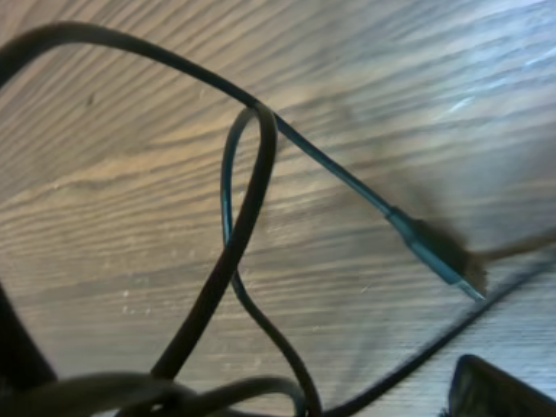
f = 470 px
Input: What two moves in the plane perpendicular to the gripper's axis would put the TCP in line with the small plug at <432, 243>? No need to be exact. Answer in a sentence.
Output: It's 80 millimeters to the right and 24 millimeters down.
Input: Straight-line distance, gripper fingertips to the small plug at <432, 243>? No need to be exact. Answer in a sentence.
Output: Distance is 129 millimeters.
